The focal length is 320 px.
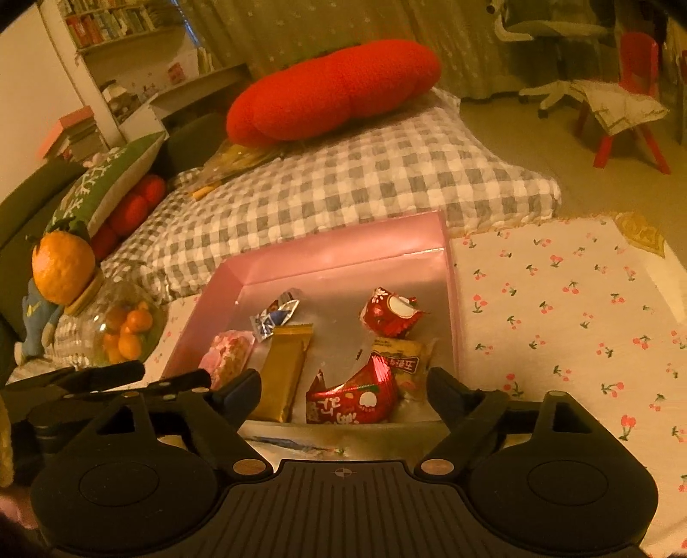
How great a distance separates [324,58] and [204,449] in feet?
1.623

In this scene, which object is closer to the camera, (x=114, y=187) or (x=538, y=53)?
(x=114, y=187)

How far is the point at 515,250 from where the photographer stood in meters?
0.269

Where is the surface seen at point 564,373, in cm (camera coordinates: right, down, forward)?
(15.0, 5.3, 17.7)

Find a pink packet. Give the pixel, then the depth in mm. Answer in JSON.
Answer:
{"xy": [230, 356], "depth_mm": 274}

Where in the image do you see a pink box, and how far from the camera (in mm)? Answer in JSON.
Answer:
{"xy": [339, 253], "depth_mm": 335}

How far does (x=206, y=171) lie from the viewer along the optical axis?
51.9 centimetres

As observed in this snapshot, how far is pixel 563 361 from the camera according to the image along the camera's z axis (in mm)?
183

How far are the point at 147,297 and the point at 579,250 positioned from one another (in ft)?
1.758

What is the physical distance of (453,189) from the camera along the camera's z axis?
0.303m

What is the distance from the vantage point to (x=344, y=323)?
0.937 feet

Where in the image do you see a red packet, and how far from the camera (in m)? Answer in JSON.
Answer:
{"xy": [352, 397], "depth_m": 0.191}

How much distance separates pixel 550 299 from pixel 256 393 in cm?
22.7

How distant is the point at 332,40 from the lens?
1.411m

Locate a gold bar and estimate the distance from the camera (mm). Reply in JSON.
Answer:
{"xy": [284, 374], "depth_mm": 253}

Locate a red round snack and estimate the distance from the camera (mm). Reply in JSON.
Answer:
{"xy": [391, 316], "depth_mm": 220}

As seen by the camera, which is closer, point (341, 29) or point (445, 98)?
point (445, 98)

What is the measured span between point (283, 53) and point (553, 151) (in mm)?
1586

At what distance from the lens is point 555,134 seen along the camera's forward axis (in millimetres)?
1035

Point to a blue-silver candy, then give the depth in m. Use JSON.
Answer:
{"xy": [275, 316], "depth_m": 0.301}

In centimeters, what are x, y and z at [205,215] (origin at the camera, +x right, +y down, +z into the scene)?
(-20.4, -11.7, 42.7)

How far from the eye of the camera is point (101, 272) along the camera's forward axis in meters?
0.346

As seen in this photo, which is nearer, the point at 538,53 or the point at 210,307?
the point at 210,307
